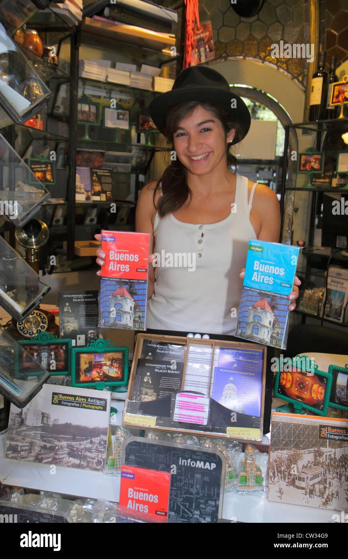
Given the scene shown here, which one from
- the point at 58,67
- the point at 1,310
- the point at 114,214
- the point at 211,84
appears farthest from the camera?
the point at 114,214

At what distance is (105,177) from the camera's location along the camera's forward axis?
14.7 ft

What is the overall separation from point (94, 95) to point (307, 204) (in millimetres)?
2409

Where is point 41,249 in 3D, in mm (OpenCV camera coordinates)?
(-1228, -274, 4055)

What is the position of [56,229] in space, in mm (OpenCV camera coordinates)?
(-1110, -467, 4113)

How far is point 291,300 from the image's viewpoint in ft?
4.34

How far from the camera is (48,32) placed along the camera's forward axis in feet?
12.4

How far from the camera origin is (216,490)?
111 cm

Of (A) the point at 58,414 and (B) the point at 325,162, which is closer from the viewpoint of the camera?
(A) the point at 58,414

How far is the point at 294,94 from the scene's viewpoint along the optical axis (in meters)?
4.39

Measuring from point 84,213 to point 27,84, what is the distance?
129 inches

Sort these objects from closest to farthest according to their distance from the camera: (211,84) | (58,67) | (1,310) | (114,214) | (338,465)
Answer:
(338,465)
(211,84)
(1,310)
(58,67)
(114,214)

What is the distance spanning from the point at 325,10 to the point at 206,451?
4466mm

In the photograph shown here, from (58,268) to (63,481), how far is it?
308 cm

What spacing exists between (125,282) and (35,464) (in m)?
0.62

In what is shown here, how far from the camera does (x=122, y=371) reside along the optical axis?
1481 millimetres

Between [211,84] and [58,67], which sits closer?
[211,84]

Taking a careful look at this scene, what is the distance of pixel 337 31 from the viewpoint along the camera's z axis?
13.6 ft

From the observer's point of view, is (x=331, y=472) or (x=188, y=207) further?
(x=188, y=207)

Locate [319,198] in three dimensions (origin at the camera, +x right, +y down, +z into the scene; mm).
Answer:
(1487, -829, 4473)

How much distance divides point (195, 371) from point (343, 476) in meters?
0.48

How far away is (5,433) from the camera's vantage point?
146 centimetres

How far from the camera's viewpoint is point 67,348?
4.83 ft
